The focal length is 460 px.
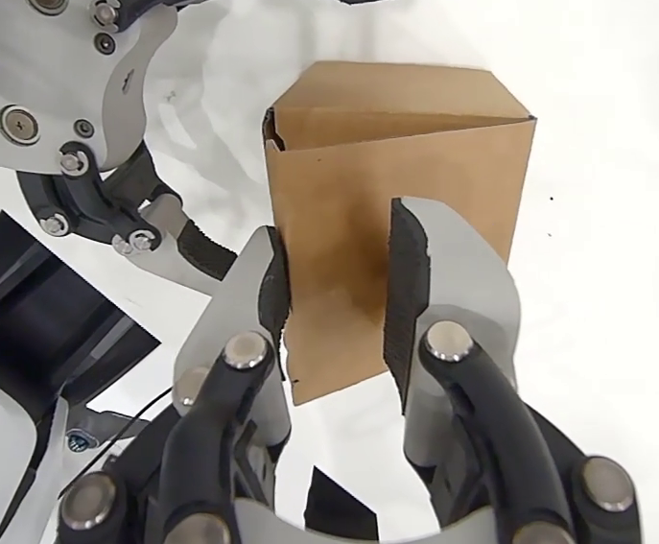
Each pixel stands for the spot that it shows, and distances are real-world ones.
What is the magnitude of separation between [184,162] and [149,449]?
0.188m

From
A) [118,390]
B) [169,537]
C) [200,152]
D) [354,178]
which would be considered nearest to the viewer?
[169,537]

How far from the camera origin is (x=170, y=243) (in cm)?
17.0

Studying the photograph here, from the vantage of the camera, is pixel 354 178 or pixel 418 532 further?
pixel 418 532

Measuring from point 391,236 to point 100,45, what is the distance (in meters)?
0.097

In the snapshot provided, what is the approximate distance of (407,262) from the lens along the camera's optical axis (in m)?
0.112

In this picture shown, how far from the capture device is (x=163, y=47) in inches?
8.38

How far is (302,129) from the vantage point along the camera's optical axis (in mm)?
125

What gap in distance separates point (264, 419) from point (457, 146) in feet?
0.293

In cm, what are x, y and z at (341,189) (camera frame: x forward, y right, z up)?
(12.1, 0.2, 2.2)

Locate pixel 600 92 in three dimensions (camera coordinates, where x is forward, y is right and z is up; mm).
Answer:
(188, 122, 81)

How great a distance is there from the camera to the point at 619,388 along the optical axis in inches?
10.95

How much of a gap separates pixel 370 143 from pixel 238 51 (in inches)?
4.85

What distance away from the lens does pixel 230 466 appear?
7.2cm

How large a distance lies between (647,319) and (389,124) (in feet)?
0.723

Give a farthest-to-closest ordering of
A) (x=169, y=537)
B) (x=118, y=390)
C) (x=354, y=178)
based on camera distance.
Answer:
(x=118, y=390)
(x=354, y=178)
(x=169, y=537)

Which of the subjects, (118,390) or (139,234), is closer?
(139,234)

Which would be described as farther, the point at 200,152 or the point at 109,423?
the point at 109,423

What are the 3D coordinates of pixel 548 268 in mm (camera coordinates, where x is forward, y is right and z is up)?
(241, 119, 1)

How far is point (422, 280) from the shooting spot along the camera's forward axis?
0.333 feet

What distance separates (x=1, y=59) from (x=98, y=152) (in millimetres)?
34

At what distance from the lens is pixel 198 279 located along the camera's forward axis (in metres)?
0.180

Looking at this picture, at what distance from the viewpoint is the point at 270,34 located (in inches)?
7.94
